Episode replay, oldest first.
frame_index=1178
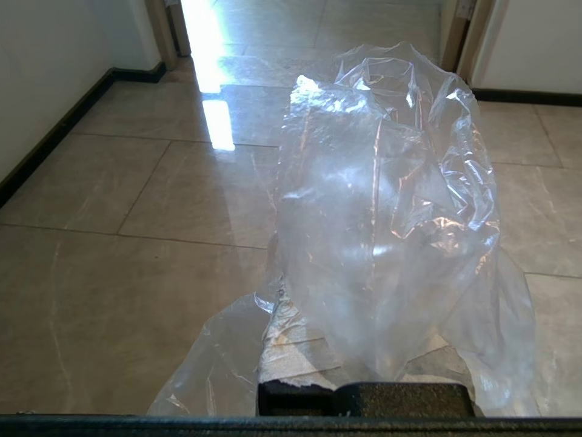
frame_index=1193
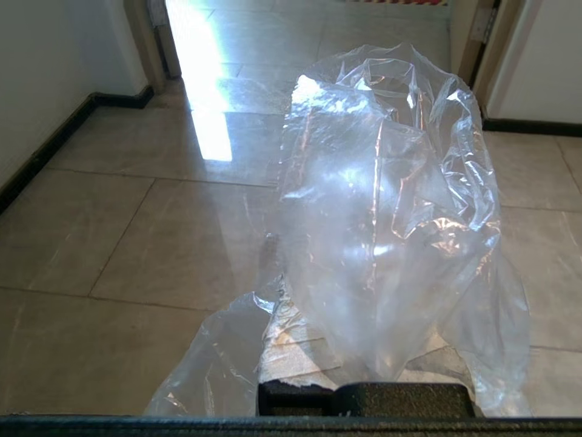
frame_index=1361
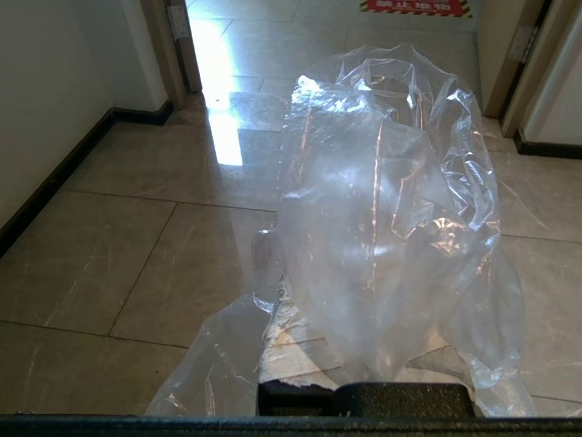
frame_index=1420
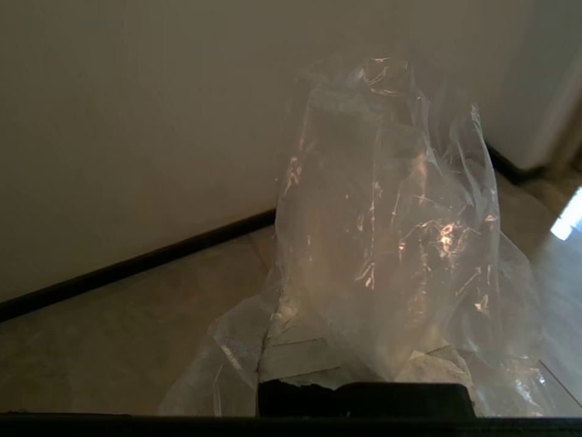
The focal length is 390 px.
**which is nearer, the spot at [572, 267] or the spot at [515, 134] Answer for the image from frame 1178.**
the spot at [572, 267]

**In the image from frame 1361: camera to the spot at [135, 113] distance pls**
137.8 cm

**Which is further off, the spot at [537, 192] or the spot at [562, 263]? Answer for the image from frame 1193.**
the spot at [537, 192]

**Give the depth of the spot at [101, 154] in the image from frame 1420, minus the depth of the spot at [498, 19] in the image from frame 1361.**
-72.0 cm

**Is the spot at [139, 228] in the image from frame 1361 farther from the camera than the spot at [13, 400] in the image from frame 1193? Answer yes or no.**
yes

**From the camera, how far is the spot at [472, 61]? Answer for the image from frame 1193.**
132.8 cm

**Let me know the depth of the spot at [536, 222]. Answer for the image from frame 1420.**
101.7 cm

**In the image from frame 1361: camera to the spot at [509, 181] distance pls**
113.1 cm

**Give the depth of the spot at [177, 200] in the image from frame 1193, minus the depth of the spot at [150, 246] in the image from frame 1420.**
19.7 cm

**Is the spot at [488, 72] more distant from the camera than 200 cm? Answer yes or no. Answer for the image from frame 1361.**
no

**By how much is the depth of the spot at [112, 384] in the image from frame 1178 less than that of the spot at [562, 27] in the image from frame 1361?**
26.1 cm

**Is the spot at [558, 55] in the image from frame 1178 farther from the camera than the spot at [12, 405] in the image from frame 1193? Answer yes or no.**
yes

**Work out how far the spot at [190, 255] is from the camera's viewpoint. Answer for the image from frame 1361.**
98.4 cm

